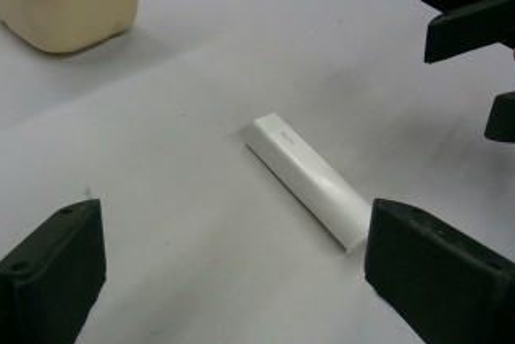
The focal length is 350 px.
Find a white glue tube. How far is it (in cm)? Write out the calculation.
Location: (330, 197)
Edge pixels: (296, 194), (327, 165)
Span in the image = √((327 - 296)² + (194 - 165)²) = 42 px
True span ≈ 2.3 cm
Distance = focal length · true span / span in the image = 350 · 2.3 / 42 = 19.2 cm
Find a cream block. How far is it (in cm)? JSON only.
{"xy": [62, 26], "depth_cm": 20.6}
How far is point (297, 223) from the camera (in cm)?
19.3
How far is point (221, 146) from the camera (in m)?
0.21
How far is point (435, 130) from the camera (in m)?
0.27
